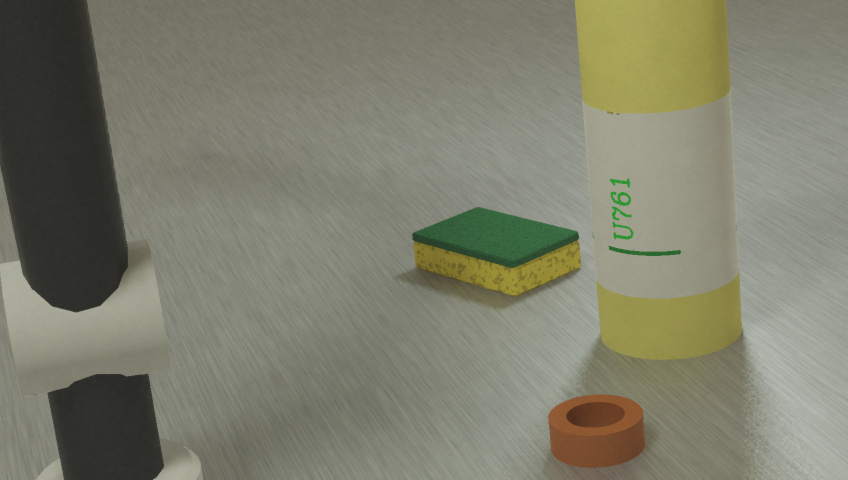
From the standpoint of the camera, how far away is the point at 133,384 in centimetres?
89.3

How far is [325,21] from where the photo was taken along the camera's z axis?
2.07m

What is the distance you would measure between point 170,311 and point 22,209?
0.41 metres

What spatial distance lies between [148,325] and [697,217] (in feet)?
1.14

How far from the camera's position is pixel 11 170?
0.82 metres

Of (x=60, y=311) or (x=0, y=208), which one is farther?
(x=0, y=208)

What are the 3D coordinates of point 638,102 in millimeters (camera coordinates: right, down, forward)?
(123, -79, 1019)

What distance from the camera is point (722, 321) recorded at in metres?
1.07

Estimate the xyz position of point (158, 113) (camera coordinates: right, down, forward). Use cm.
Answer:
(-26.2, -12.5, 175.3)

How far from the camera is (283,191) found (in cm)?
146.9

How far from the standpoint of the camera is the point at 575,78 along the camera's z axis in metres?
1.71

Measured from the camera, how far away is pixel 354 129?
1624mm

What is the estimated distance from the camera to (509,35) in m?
1.91

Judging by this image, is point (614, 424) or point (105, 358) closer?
point (105, 358)

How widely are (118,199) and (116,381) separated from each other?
0.09 m

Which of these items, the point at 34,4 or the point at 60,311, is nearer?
the point at 34,4

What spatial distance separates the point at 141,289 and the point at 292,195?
0.59m
